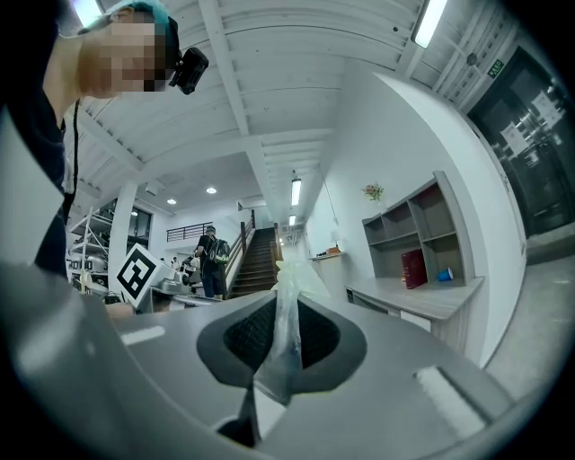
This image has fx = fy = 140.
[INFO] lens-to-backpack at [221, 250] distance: 2.13 meters
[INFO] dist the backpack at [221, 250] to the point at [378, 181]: 2.36 meters
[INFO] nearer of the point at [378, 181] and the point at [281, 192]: the point at [378, 181]
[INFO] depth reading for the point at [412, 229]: 0.80 meters
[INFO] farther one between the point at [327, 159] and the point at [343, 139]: the point at [327, 159]
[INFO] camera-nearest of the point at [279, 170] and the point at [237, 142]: the point at [237, 142]
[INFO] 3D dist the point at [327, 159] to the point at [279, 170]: 0.98 meters
